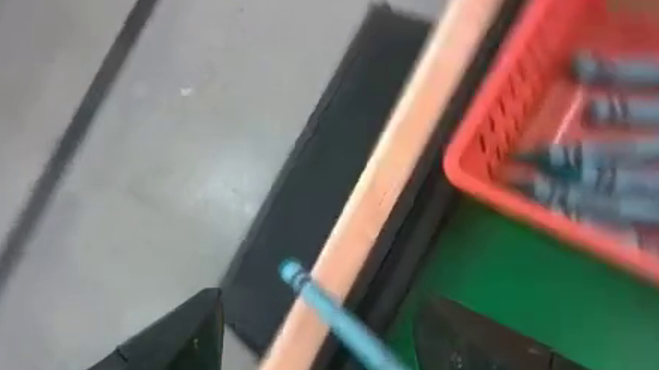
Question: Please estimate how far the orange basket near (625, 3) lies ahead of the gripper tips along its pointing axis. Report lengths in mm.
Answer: ~108 mm.

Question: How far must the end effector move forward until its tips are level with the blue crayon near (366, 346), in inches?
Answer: ~2.5 in.

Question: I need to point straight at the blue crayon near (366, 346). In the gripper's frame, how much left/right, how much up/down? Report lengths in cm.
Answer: Right by 2.5 cm / down by 5.2 cm.

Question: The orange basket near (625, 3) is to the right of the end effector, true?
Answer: Yes.

